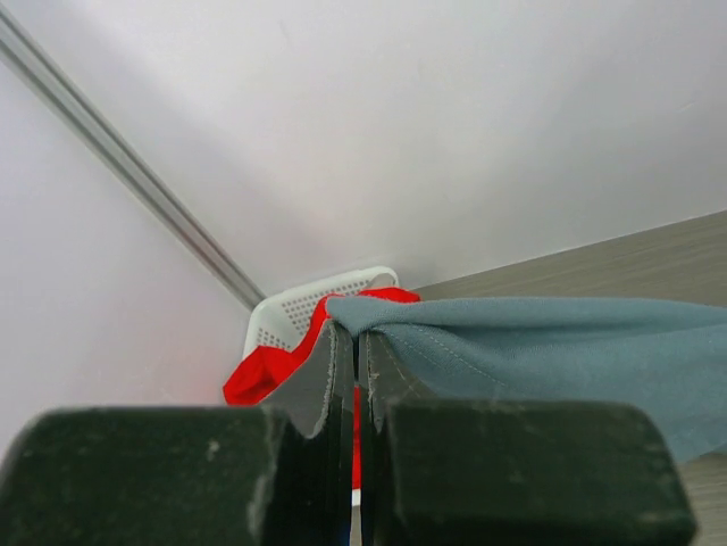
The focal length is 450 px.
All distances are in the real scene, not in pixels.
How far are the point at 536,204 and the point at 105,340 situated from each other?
23.41 inches

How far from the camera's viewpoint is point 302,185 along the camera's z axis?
0.624m

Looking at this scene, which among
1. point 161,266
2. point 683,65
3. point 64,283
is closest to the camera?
point 64,283

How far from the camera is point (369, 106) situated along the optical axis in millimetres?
534

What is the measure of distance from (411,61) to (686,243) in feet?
1.660

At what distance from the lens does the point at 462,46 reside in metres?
0.482

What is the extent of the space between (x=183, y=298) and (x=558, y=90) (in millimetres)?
557

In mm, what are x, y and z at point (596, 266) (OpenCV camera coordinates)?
(367, -14, 700)

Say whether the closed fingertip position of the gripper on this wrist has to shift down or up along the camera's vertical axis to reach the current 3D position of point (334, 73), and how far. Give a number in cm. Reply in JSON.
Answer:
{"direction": "up", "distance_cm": 24.7}

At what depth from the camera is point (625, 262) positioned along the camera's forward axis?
0.688m

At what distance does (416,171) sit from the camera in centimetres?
60.8

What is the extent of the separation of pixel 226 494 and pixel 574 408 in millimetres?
27

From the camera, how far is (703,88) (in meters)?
0.524

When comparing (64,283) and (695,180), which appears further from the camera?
(695,180)

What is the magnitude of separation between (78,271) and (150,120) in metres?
0.201

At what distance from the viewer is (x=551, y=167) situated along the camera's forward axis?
607 mm

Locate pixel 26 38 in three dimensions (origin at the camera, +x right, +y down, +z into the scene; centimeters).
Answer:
(-35.3, -24.8, 46.2)

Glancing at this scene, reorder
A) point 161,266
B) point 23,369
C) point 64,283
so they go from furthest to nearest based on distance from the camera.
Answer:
point 161,266 > point 64,283 > point 23,369

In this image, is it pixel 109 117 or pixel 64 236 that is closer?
pixel 64 236

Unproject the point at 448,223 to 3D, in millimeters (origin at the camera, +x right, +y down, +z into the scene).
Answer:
(128, -80, 684)

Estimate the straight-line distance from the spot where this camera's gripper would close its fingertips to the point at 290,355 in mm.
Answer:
499

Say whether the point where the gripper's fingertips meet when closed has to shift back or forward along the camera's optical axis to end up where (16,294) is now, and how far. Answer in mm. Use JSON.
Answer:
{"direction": "forward", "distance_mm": 261}

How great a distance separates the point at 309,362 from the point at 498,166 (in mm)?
564

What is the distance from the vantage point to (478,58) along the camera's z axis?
49.3 centimetres

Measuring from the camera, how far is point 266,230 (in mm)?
687

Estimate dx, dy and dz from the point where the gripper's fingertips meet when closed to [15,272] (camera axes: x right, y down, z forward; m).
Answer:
(-0.324, -0.021, 0.265)

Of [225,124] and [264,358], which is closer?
[225,124]
